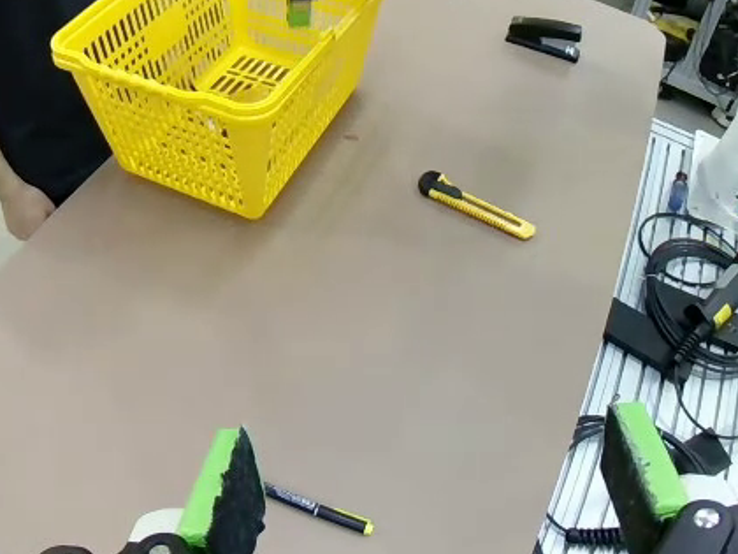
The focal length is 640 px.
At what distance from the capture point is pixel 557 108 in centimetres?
83.9

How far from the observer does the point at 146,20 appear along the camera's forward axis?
25.92 inches

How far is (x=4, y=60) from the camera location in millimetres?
706

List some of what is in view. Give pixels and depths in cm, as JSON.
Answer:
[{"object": "stand", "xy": [709, 315], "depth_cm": 77.1}, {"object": "basket", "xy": [180, 139], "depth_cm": 58.7}]

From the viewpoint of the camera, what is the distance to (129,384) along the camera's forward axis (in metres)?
0.557

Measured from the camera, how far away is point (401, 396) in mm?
575

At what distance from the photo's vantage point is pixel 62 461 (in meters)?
0.506

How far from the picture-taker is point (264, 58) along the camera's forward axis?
2.746ft

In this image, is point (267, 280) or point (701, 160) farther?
point (701, 160)

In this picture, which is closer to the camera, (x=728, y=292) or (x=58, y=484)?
(x=58, y=484)

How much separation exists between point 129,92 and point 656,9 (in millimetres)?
2717

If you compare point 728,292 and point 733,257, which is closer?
point 728,292

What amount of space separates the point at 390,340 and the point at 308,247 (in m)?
0.137

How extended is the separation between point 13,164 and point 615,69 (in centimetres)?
94.1

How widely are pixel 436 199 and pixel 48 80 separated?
0.550 metres

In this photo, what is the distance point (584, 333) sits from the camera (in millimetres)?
627

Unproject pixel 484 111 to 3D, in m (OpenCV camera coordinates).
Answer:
(0.154, -0.220, 0.819)

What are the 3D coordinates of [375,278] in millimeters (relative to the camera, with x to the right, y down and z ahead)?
(6, 2, 647)
